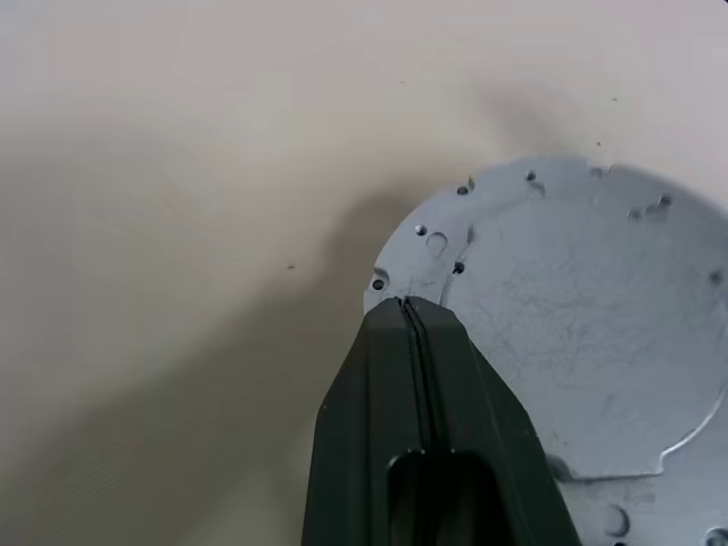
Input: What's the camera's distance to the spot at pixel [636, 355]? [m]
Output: 0.093
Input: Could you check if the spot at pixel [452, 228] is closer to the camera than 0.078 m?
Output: No
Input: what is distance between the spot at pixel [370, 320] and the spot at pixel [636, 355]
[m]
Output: 0.058
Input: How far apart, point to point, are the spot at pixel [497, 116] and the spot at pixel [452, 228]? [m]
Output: 0.103
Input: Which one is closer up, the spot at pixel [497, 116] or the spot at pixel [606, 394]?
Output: spot at pixel [606, 394]
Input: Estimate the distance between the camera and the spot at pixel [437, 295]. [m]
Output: 0.105
